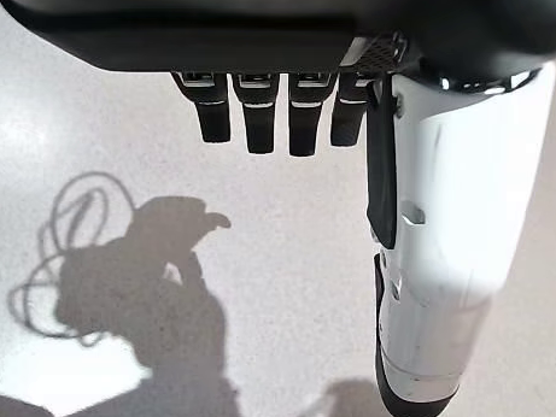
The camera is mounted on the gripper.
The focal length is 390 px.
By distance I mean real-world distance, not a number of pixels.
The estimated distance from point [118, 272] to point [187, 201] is 12.0 centimetres.
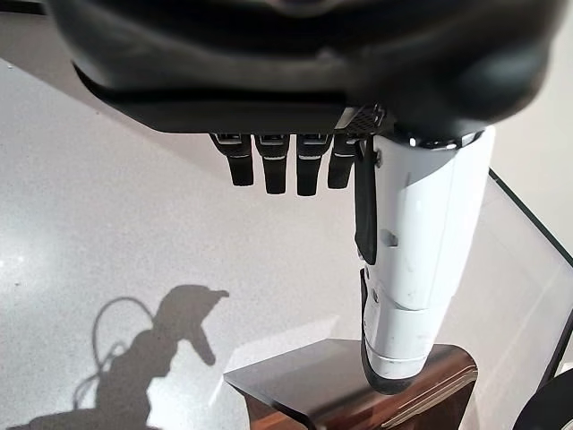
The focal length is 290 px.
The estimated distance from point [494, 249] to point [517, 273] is 12.3 centimetres.
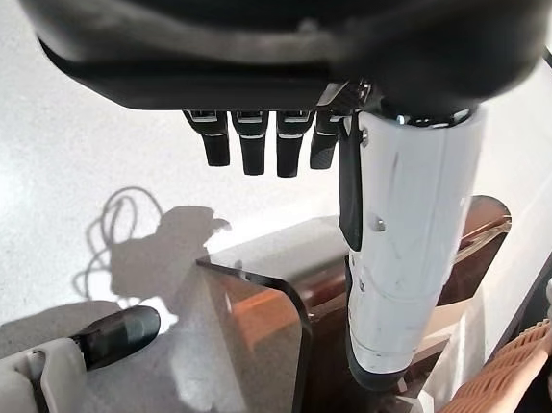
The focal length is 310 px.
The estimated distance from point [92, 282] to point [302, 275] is 38.8 centimetres.
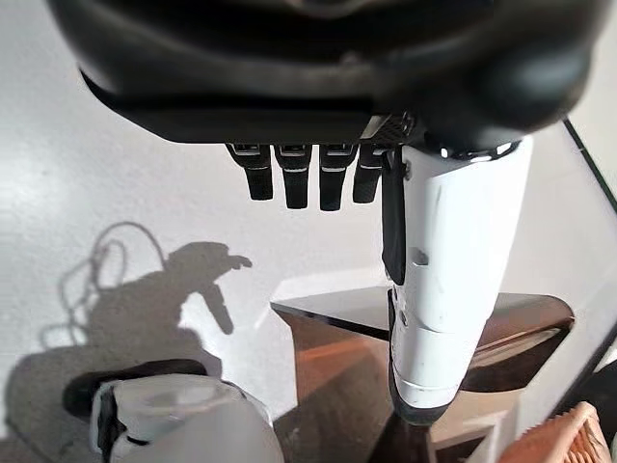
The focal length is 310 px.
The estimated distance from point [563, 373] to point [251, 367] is 89.8 centimetres.
